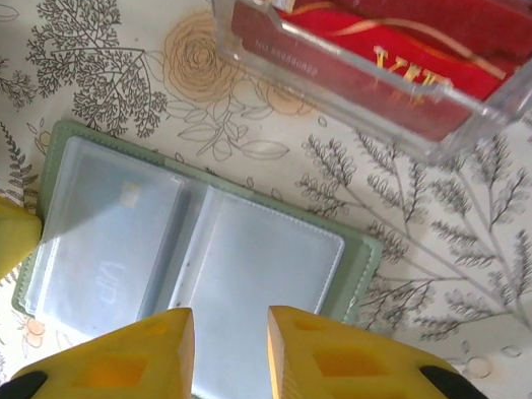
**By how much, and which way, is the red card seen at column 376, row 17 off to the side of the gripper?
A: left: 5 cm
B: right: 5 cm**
B

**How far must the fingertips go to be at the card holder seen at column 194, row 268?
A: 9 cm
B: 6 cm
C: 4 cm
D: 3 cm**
A

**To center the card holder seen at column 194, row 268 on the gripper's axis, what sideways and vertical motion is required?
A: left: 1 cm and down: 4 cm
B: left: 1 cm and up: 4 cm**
A

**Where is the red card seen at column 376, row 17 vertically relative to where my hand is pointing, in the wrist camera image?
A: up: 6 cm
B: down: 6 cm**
A

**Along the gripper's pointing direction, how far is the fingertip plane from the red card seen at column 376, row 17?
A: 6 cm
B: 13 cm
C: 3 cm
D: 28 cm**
A

